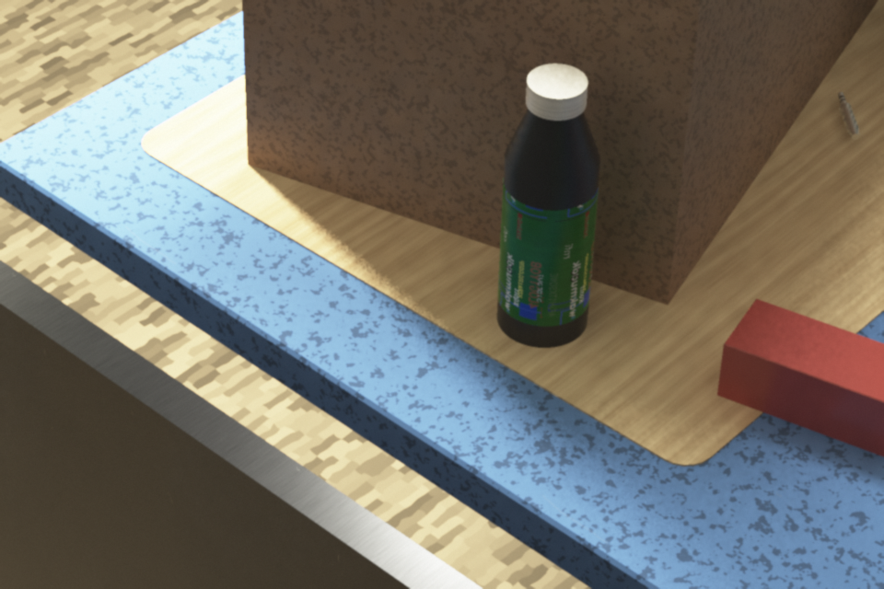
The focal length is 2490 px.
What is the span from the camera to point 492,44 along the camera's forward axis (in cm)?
128.2

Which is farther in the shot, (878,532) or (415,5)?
(415,5)

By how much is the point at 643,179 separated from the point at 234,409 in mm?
1299

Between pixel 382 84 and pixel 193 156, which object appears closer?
pixel 382 84

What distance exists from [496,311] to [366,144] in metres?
0.123

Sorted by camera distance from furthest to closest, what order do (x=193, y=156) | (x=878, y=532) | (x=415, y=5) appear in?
(x=193, y=156) → (x=415, y=5) → (x=878, y=532)

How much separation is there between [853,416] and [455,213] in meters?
0.257

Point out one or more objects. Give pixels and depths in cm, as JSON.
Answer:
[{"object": "bottle", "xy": [549, 213], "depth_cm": 124.3}]

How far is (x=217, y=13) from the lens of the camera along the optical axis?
3.089 metres

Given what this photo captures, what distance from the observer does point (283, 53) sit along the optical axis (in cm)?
135.5

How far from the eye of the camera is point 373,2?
4.276 feet

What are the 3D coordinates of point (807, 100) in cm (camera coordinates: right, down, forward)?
(21.6, -11.5, 147.3)

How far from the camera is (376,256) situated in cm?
135.6

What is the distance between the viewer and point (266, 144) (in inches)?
55.14

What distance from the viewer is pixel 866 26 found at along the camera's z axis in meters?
1.541

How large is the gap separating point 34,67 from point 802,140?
5.591 ft

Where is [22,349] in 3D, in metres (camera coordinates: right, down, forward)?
(-0.190, 0.025, 1.129)

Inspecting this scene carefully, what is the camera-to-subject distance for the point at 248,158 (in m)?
1.414
